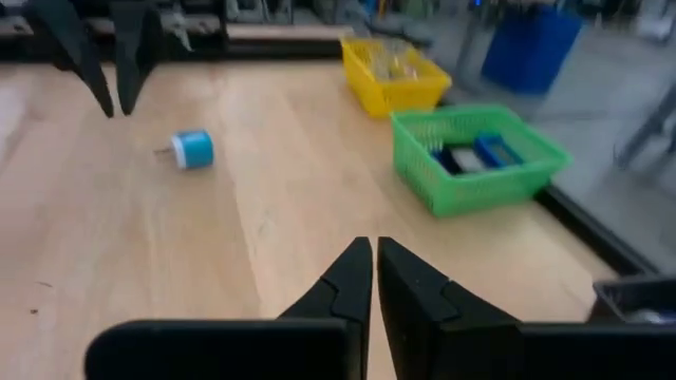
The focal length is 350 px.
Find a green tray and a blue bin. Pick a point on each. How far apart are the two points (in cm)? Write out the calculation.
Green tray: at (454, 194), depth: about 29.9 cm
Blue bin: at (533, 38), depth: about 249.2 cm
Offset across the image: about 173.8 cm
Depth offset = 249.2 - 29.9 = 219.3 cm
Distance = sqrt(offset across the image^2 + depth offset^2) = sqrt(173.8^2 + 219.3^2) = 279.8 cm
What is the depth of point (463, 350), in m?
0.048
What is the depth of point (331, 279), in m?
0.076
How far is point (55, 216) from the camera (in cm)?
26.9
